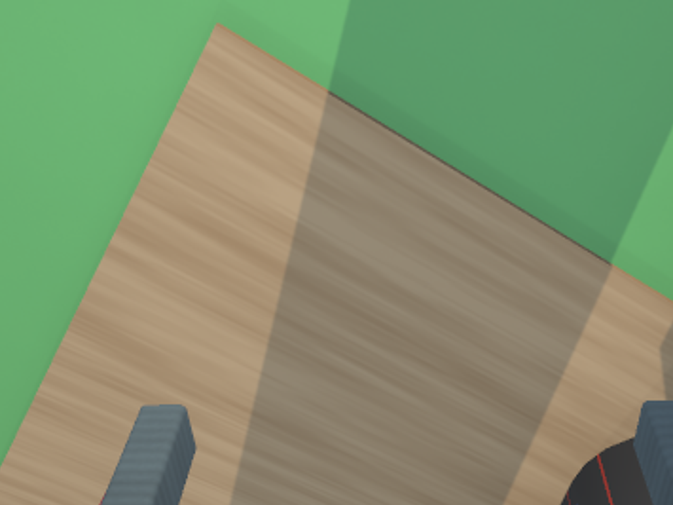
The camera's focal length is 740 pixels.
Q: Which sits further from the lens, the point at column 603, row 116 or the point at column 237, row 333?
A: The point at column 237, row 333
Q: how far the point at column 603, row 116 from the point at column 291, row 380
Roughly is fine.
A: 10 centimeters
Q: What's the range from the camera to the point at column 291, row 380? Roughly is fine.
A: 19 centimeters
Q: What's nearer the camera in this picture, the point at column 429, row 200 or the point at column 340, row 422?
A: The point at column 429, row 200
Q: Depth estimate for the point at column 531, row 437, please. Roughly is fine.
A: 19 centimeters
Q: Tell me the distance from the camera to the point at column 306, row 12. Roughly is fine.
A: 14 centimeters
